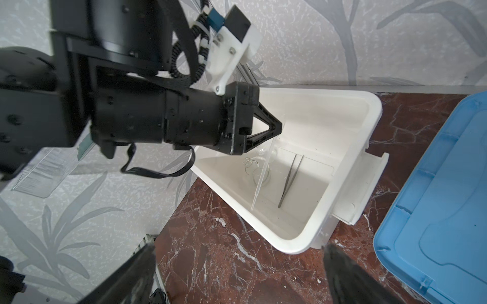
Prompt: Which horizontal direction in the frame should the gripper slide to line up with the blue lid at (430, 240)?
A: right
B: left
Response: A

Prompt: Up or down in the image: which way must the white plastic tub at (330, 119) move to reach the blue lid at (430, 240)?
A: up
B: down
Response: B

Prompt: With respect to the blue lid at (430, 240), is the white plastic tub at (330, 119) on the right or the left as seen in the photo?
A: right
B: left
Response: B

